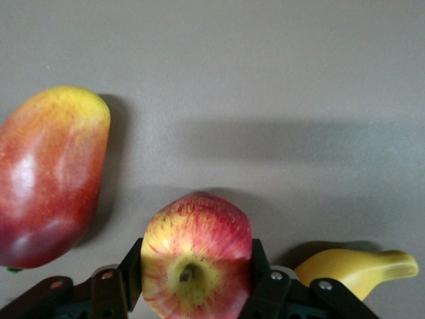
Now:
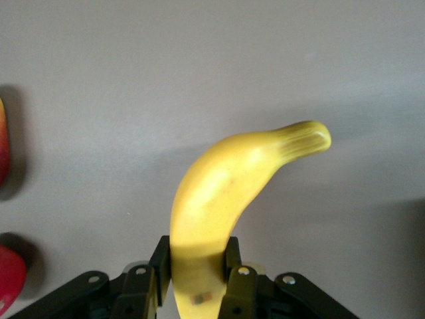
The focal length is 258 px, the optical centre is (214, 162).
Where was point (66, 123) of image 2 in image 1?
[186, 168]
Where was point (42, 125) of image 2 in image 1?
[151, 163]
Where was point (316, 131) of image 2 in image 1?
moved
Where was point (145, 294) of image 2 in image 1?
on the gripper
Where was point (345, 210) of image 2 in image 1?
out of view
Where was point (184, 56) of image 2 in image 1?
[371, 118]
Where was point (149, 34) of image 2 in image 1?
[331, 79]
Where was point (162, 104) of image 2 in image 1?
[326, 171]
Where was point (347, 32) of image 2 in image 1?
out of view
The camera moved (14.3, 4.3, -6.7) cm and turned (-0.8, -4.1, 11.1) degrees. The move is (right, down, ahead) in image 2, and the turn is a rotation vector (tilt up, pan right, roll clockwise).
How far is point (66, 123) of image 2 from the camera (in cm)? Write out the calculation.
Same point in image 1: (186, 168)
Lens distortion: small
Without the rotation = (186, 168) rotated by (0.8, 4.1, -11.1) degrees = (206, 168)
Disparity in x = 206 - 66 = 140 px
Pixels from centre = 206 - 214 = -8 px
Depth = (focal length × move right - pixels from centre × move ahead) / disparity = (258 × 14.3 - (-8) × (-6.7)) / 140 = (3689.4 - 53.6) / 140 = 3635.8 / 140 = 26.0 cm
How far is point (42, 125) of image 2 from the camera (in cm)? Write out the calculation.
Same point in image 1: (151, 163)
Lens distortion: small
Without the rotation = (151, 163) rotated by (0.8, 4.1, -11.1) degrees = (171, 170)
Disparity in x = 171 - 42 = 129 px
Pixels from centre = 171 - 214 = -43 px
Depth = (focal length × move right - pixels from centre × move ahead) / disparity = (258 × 14.3 - (-43) × (-6.7)) / 129 = (3689.4 - 288.1) / 129 = 3401.3 / 129 = 26.4 cm
